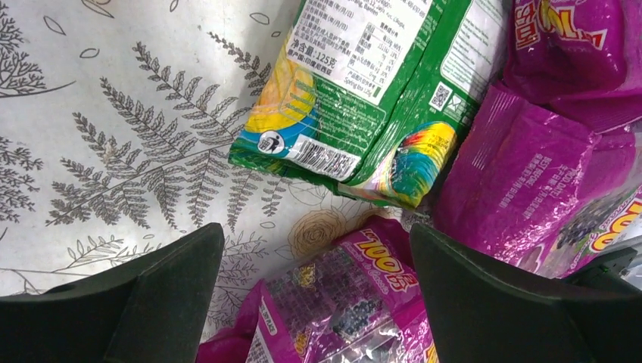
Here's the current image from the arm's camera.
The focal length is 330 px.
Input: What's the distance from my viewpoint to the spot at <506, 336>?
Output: Roughly 7.2 cm.
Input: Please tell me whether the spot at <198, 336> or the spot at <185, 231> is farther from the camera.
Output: The spot at <185, 231>, by depth.
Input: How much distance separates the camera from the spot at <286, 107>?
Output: Around 13.6 cm.
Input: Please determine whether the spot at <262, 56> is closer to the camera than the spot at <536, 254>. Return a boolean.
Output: True
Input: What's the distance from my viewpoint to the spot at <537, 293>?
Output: Looks like 6.6 cm.
